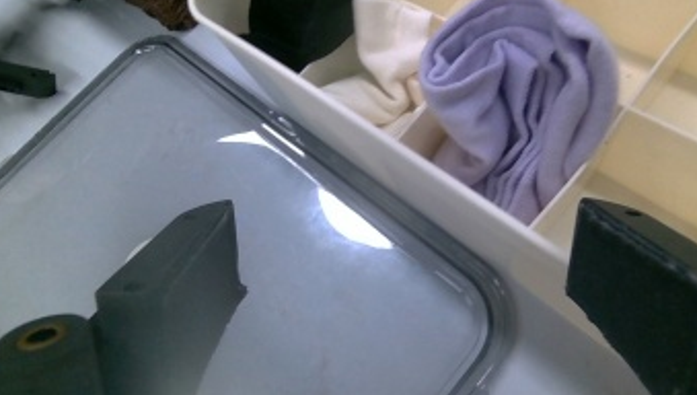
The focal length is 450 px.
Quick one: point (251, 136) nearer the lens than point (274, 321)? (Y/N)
N
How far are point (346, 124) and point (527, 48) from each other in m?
0.065
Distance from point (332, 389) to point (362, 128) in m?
0.111
